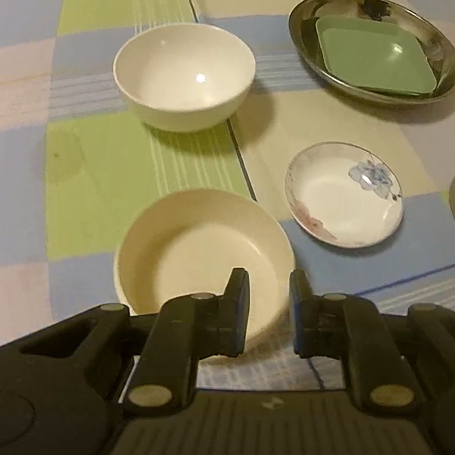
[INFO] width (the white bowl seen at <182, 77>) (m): 0.123
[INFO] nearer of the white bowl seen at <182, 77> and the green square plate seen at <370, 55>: white bowl
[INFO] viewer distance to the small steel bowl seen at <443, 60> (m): 0.462
